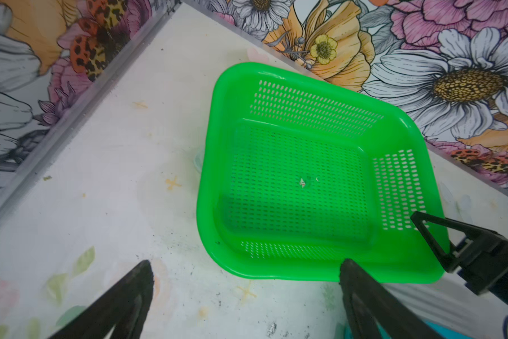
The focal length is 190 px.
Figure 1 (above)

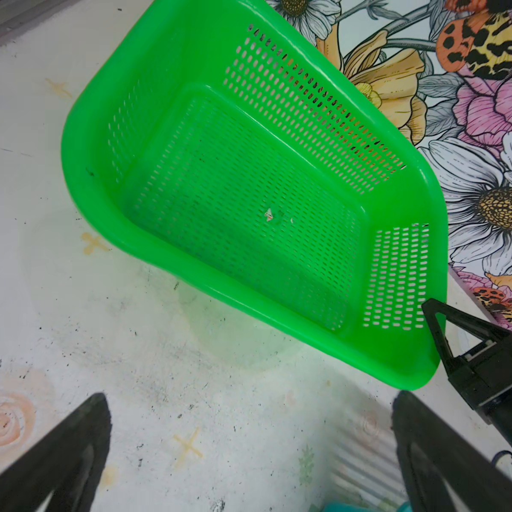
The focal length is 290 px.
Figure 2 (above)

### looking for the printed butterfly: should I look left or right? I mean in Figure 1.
left

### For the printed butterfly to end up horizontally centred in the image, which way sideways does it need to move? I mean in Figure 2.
left

